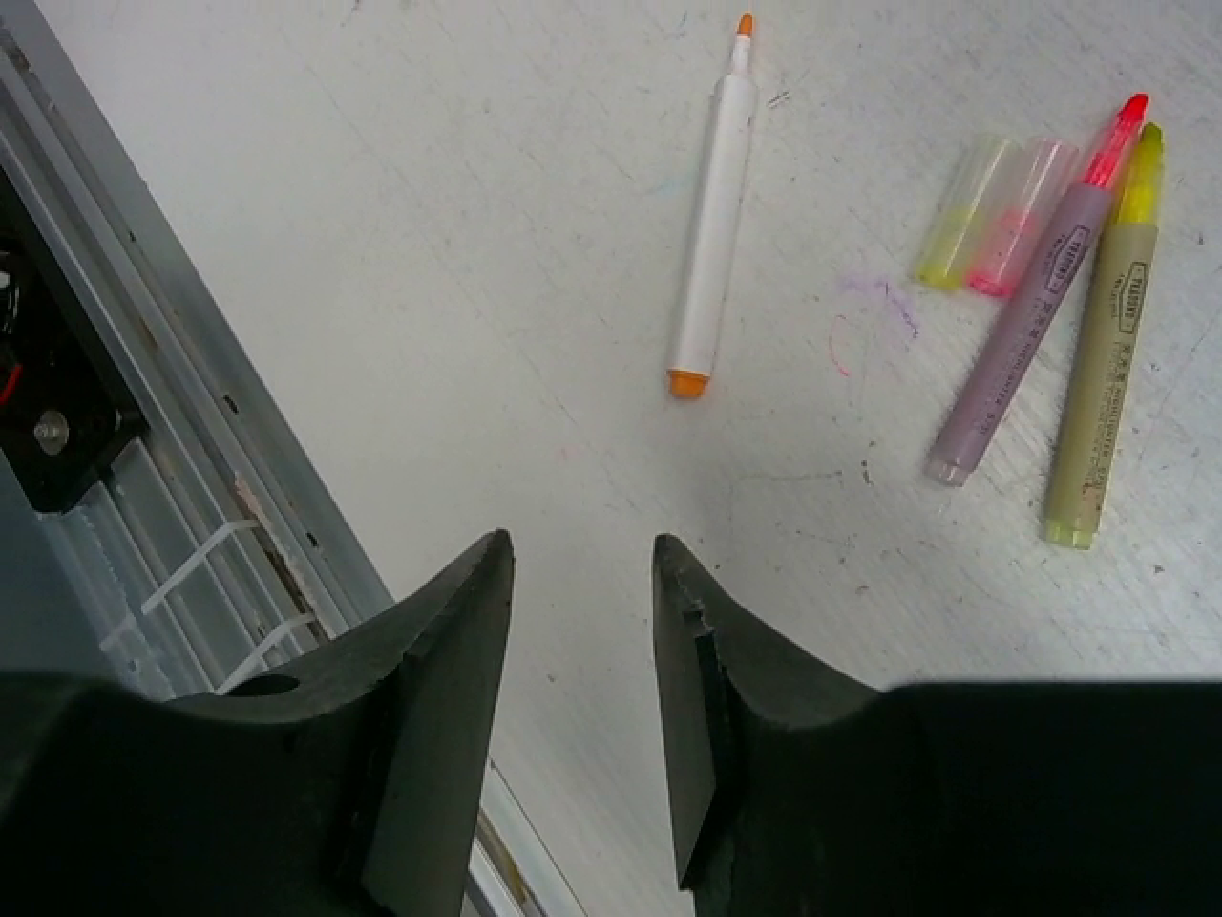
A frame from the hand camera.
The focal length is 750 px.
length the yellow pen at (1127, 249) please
roughly 4.2 in
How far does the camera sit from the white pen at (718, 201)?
roughly 8.8 in
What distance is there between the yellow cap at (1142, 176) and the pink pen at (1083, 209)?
roughly 0.6 in
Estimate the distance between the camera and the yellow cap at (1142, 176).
roughly 7.1 in
